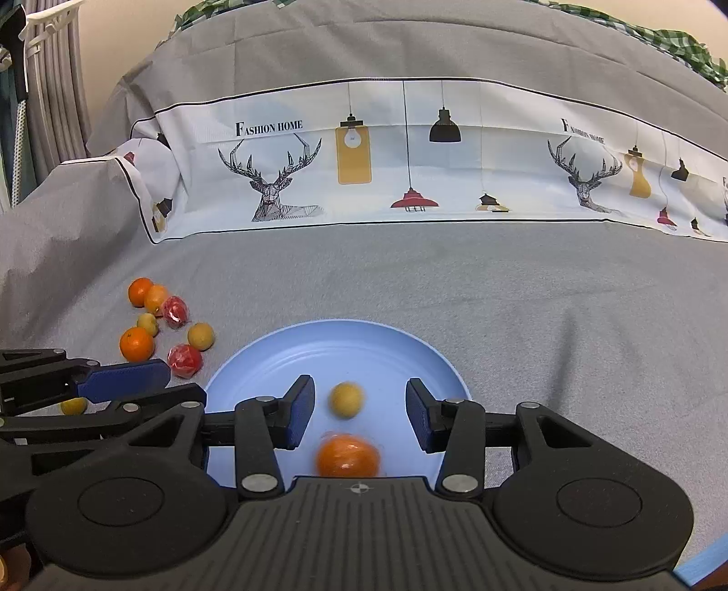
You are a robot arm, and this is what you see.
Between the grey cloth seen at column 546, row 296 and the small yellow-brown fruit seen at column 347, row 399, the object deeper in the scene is the grey cloth.
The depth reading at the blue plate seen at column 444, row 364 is 25.5 cm.
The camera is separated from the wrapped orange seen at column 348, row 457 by 17.6 cm.
